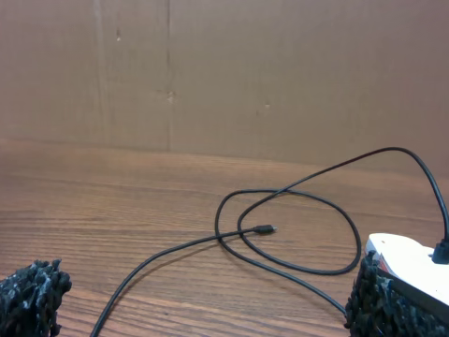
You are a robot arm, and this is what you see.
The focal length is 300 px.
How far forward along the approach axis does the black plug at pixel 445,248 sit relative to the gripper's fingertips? 14.8cm
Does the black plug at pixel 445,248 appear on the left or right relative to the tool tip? Right
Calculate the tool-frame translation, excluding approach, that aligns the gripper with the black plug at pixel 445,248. 21.5cm right / 11.0cm down
